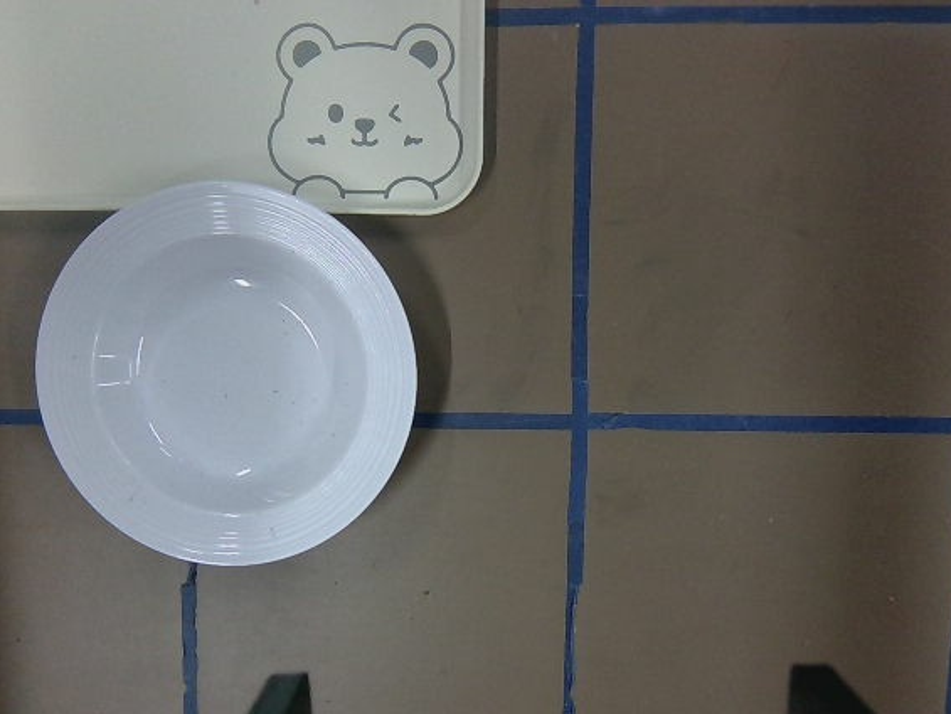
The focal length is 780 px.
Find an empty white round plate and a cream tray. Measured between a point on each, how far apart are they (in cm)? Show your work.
Empty white round plate: at (228, 371), depth ≈ 47.8 cm
Cream tray: at (113, 101), depth ≈ 46.7 cm
Difference in the image plane ≈ 17.5 cm
Depth difference = 47.8 - 46.7 = 1.1 cm
Distance = √(difference in the image plane² + depth difference²) = √(17.5² + 1.1²) = 17.5 cm
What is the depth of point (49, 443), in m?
0.491
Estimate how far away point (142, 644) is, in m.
0.501
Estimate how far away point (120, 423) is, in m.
0.469
